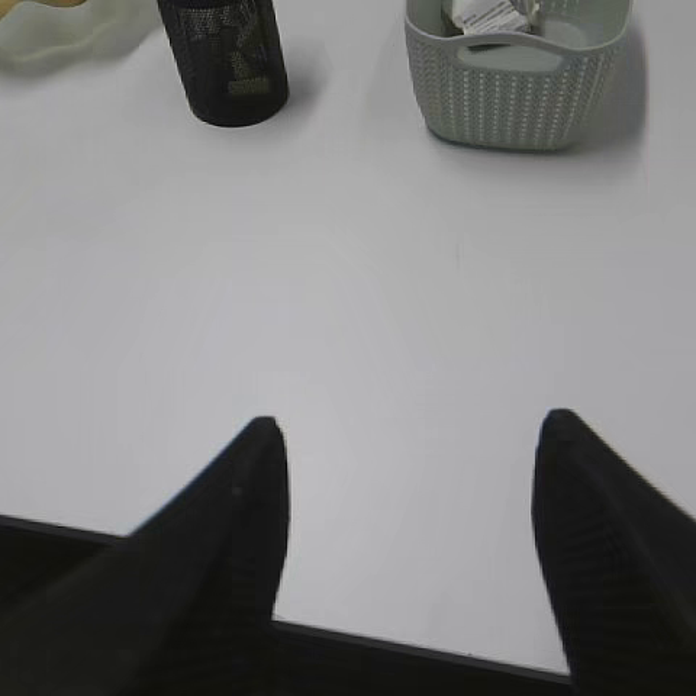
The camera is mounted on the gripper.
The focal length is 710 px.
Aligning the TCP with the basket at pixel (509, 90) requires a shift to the right.
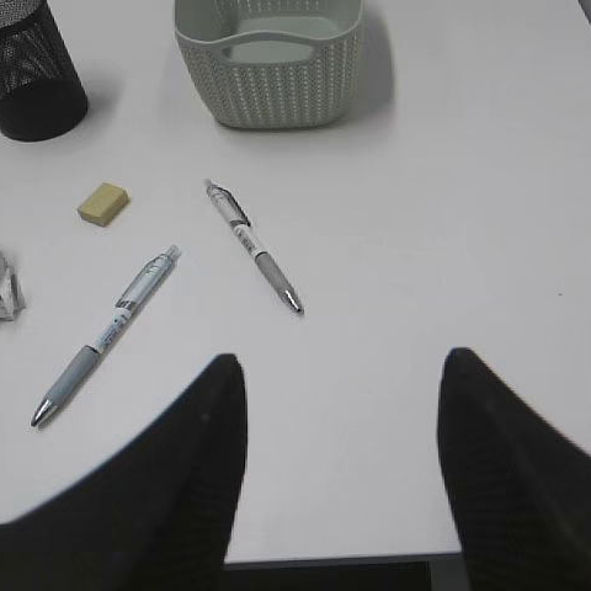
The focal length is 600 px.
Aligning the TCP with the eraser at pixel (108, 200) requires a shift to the left.
